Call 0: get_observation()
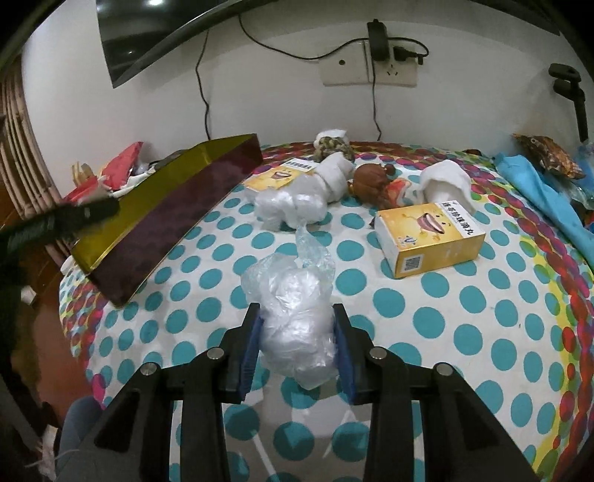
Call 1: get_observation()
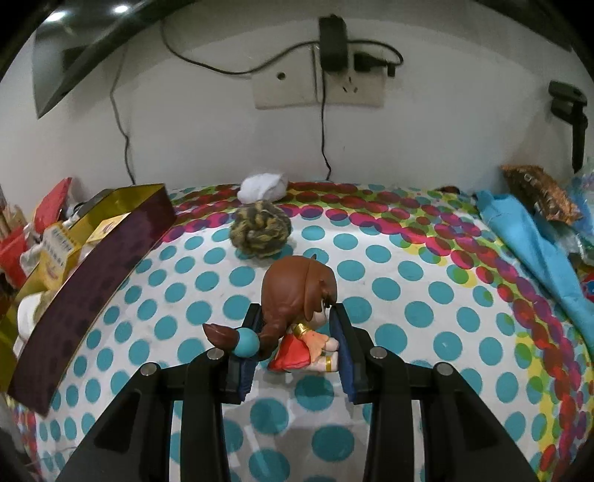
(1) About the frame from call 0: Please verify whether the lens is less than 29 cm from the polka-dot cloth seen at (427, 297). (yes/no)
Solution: yes
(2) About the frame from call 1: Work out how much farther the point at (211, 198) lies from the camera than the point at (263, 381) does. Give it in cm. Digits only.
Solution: 19.7
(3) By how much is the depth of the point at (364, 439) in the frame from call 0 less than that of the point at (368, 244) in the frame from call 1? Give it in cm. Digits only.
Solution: 12.7
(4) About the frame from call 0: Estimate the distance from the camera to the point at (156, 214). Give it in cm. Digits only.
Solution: 22.0
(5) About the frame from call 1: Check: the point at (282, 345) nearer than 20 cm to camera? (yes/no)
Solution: yes
